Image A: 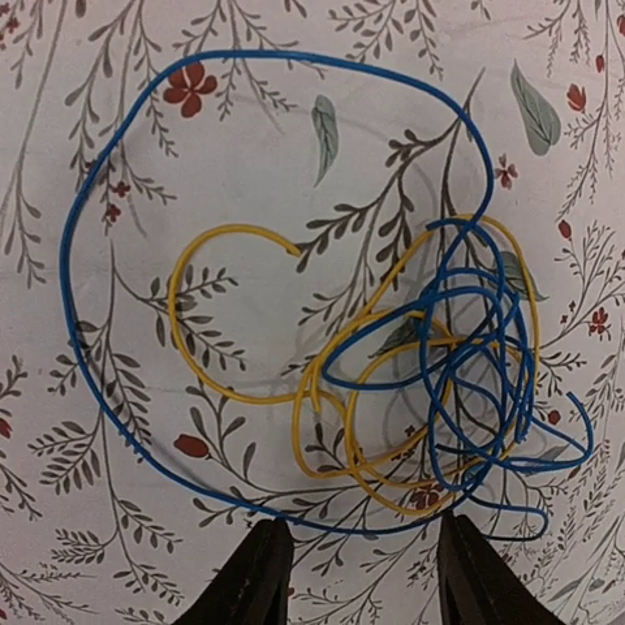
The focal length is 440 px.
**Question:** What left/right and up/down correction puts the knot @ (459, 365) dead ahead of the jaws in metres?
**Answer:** right by 0.035 / up by 0.006

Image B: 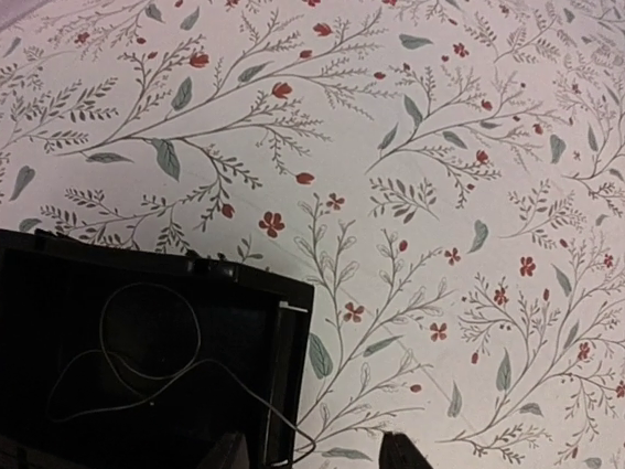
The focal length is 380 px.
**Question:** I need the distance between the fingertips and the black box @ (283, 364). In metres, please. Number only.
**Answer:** 0.103

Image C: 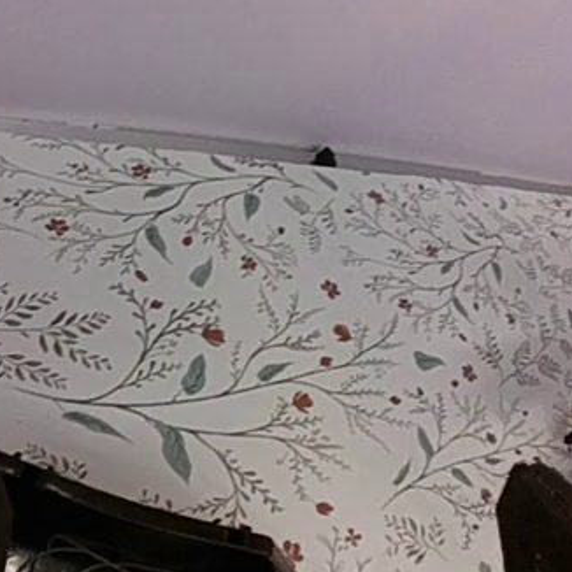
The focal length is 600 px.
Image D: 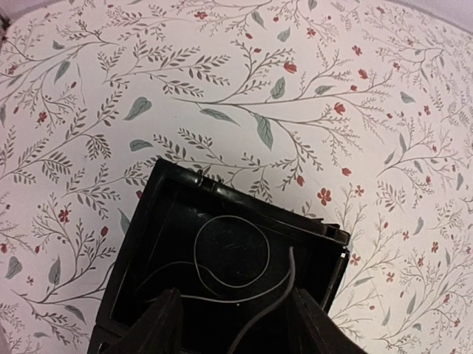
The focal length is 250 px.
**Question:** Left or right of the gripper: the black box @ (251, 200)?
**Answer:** right

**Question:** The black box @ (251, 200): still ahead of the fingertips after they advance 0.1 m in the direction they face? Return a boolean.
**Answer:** false

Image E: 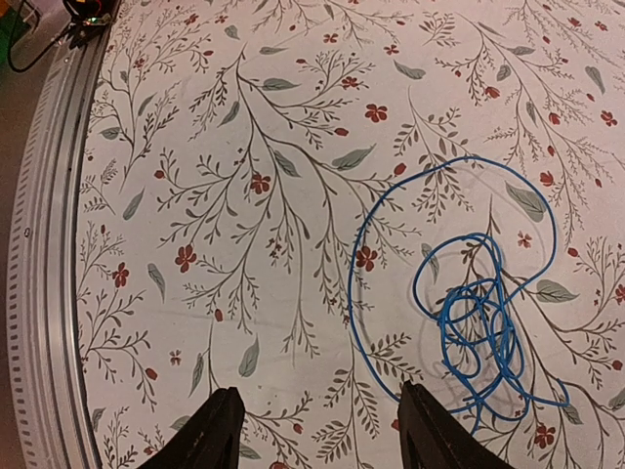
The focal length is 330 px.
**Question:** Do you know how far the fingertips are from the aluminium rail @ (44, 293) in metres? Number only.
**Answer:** 0.297

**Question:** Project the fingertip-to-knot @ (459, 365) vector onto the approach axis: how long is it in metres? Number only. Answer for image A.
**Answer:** 0.065

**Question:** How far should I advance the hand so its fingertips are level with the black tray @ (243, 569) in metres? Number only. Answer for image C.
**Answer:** 0.084

